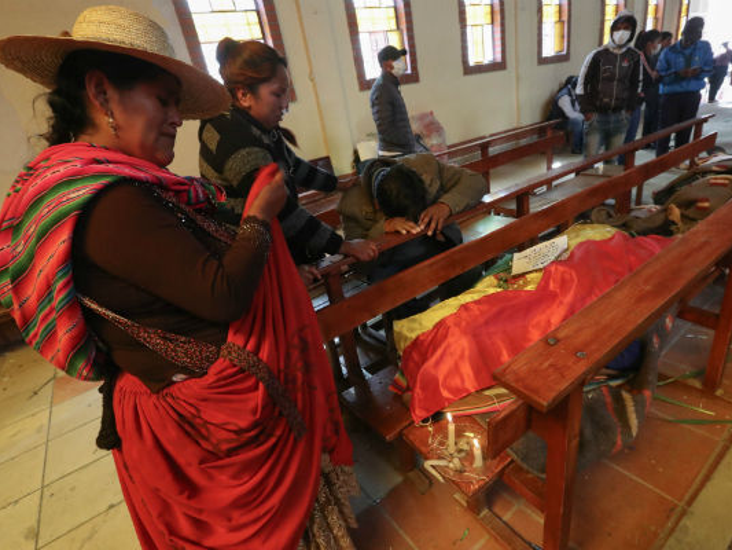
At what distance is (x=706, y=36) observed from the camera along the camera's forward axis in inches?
541

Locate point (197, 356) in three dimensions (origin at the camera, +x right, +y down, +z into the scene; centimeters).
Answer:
(-36, 18, 89)

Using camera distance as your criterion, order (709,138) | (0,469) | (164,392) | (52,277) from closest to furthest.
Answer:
1. (52,277)
2. (164,392)
3. (0,469)
4. (709,138)

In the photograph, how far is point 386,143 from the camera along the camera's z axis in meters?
4.25

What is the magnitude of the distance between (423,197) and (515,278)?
2.04ft

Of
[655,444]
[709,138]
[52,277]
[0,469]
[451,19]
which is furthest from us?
[451,19]

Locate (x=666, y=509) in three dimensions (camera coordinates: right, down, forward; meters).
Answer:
(1.07, 0.83, 1.37)

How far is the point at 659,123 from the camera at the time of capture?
562 centimetres

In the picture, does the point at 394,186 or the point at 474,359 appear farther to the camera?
the point at 394,186

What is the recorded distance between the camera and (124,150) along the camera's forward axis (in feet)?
2.75

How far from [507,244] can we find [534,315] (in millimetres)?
521

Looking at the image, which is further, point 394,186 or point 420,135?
point 420,135

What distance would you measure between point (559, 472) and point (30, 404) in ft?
10.9

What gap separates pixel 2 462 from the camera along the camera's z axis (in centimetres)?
233

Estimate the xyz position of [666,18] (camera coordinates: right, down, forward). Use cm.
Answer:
(826, -703, 1056)

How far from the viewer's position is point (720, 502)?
133 cm

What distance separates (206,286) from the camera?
0.74 m

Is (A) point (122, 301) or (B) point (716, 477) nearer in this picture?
(A) point (122, 301)

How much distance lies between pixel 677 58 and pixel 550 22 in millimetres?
3733

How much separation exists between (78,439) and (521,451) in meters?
2.45

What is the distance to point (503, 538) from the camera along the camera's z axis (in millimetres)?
1375

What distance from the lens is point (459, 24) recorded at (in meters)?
6.55

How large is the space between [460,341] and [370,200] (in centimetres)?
102
